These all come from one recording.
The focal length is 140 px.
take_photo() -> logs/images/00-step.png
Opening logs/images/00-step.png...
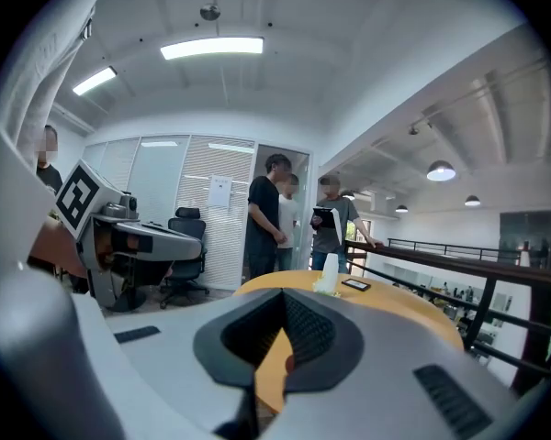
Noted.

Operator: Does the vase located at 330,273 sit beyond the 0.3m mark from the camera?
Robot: Yes
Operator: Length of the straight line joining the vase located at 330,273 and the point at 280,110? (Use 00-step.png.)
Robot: 1.80m or so.
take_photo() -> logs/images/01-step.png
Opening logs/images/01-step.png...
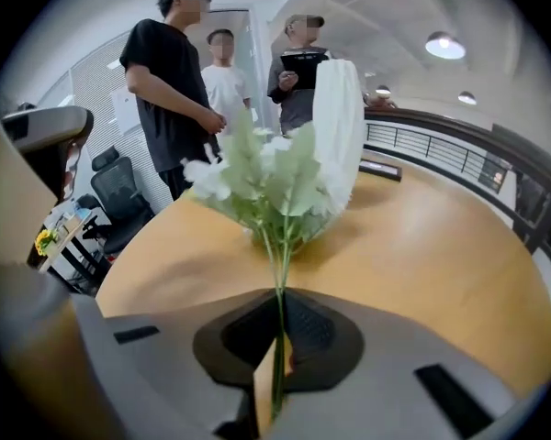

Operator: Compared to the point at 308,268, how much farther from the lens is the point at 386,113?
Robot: Around 0.26m, I think.
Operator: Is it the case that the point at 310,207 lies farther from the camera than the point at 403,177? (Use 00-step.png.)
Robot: No
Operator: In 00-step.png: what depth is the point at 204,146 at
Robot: The camera is 1.31m from the point at 204,146.
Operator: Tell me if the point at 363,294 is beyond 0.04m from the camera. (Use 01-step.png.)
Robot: Yes
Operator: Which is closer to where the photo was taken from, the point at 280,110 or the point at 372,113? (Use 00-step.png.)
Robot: It's the point at 372,113.
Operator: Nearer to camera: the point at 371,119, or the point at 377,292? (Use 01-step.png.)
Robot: It looks like the point at 377,292 is nearer.
